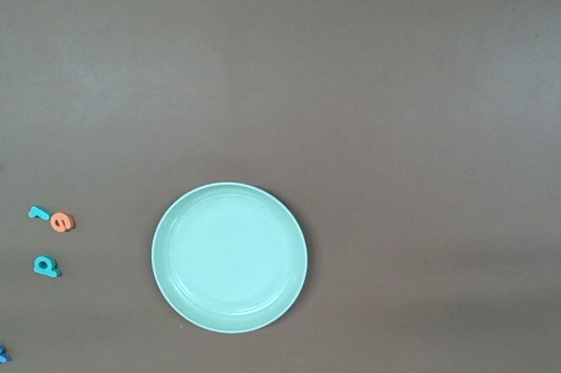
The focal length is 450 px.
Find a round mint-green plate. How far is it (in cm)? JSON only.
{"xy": [228, 241], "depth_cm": 58.6}
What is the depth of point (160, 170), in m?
0.574
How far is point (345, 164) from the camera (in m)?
0.569
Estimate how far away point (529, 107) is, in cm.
55.2
